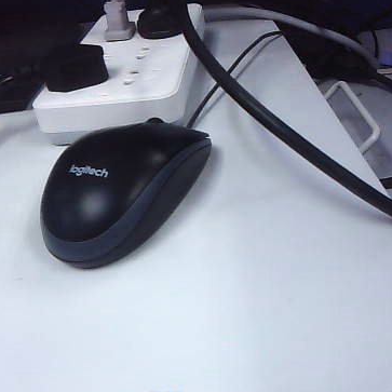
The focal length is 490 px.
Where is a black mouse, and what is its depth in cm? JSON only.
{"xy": [123, 194], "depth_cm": 21.1}
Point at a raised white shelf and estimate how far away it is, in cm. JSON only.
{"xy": [269, 309], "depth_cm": 19.0}
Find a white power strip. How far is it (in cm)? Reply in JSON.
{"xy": [117, 82], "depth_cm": 30.4}
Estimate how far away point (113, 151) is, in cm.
22.4
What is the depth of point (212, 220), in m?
0.236
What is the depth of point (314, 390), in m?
0.162
